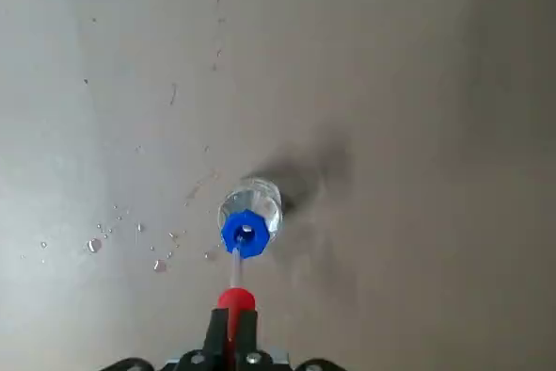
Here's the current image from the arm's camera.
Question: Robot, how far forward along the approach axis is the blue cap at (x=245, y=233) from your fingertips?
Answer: 4.9 inches from the fingertips.

